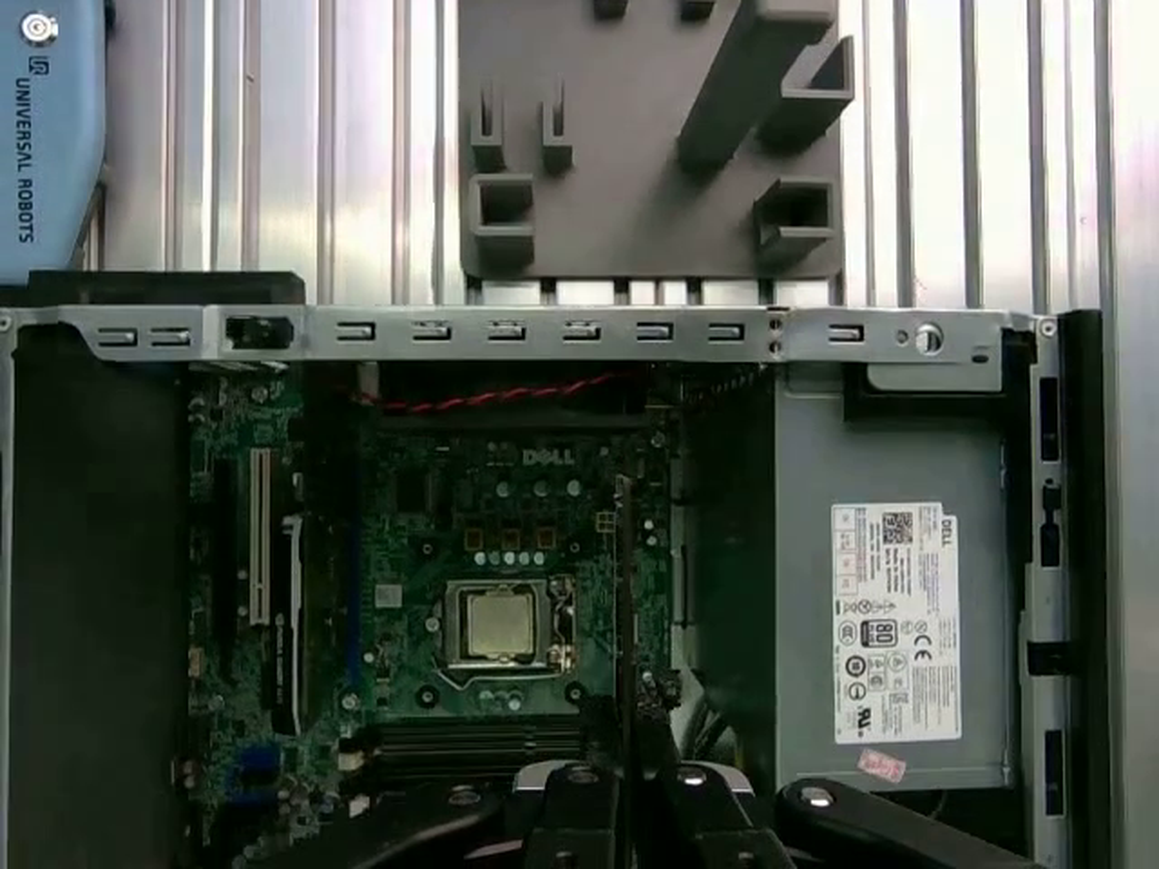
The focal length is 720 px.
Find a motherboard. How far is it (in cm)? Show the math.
Pixel: (404, 583)
Endpoints: (191, 617), (669, 624)
Span in pixels = sqrt((669 - 191)**2 + (624 - 617)**2) = 478 px
True span ~ 24.0 cm
Depth = focal length * true span / span in pixels = 720 * 24.0 / 478 = 36.2 cm
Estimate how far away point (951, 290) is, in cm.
39.6
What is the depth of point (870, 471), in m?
0.233
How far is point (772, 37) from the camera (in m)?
0.261
